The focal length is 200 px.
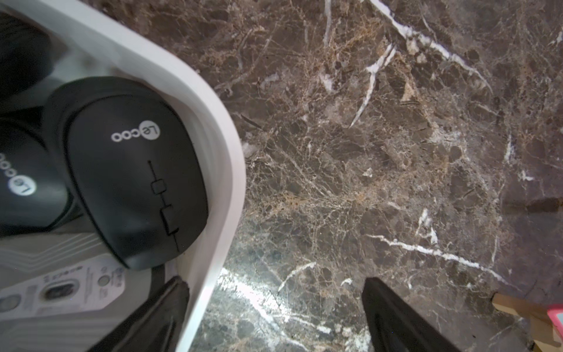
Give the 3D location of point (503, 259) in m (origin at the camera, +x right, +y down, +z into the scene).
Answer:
(0.286, 0.098, 0.246)

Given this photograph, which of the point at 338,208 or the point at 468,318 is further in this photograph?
the point at 468,318

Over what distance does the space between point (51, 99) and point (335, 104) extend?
0.549 feet

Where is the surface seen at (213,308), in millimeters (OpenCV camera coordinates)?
(-52, 104, 164)

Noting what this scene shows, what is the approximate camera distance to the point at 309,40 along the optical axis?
14.7 cm

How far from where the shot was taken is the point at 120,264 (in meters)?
0.100

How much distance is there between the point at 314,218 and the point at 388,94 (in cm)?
12.0

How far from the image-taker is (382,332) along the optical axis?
0.272 ft

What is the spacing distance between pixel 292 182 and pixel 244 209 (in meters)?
0.043

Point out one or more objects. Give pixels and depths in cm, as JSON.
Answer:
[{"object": "black mouse", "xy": [128, 182], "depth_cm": 9.5}, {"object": "storage box", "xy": [213, 122], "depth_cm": 8.5}]

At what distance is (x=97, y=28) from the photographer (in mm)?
69

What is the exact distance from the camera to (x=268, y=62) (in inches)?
5.64

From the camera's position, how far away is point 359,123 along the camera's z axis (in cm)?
16.9

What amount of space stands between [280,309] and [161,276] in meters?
0.113

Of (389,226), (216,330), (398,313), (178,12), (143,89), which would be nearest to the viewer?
(398,313)

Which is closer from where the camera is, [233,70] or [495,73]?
[233,70]

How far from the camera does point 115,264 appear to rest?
0.360 ft

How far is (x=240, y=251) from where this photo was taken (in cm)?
16.2
